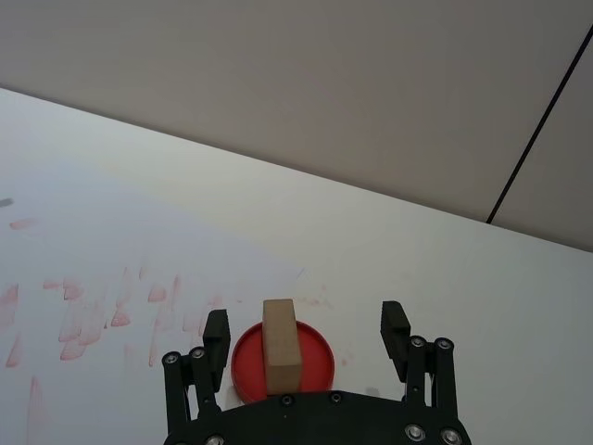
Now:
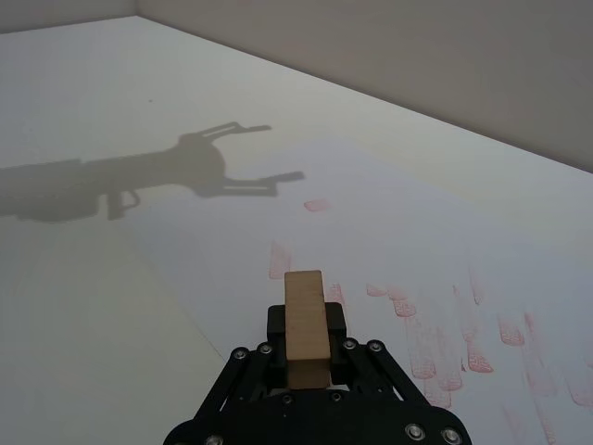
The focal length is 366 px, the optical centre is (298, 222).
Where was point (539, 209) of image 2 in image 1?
[218, 202]
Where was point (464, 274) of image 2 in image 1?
[134, 259]
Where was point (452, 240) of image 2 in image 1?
[134, 235]
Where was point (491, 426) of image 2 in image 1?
[117, 361]
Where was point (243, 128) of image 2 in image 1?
out of view
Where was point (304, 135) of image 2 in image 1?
[29, 165]
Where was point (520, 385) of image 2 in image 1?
[150, 328]
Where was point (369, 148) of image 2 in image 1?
[89, 170]
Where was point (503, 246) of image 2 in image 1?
[176, 232]
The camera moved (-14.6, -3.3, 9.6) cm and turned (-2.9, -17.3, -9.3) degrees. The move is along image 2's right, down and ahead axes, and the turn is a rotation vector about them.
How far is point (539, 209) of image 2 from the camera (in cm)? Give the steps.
Match in image 1: (218, 202)
Lens distortion: small
Without the rotation = (218, 202) rotated by (2.9, 17.3, 9.3) degrees = (335, 180)
Disparity in x = 335 - 539 = -204 px
Pixels from centre = 335 - 298 = 37 px
Depth = (focal length * move right - pixels from centre * move ahead) / disparity = (366 * (-14.6) - 37 * 9.6) / (-204) = (-5343.6 - 355.2) / (-204) = -5698.8 / (-204) = 27.9 cm
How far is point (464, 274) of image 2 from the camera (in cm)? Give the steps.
Match in image 1: (134, 259)
Lens distortion: small
Without the rotation = (134, 259) rotated by (2.9, 17.3, 9.3) degrees = (252, 222)
Disparity in x = 252 - 464 = -212 px
Pixels from centre = 252 - 298 = -46 px
Depth = (focal length * move right - pixels from centre * move ahead) / disparity = (366 * (-14.6) - (-46) * 9.6) / (-212) = (-5343.6 - (-441.6)) / (-212) = -4902 / (-212) = 23.1 cm
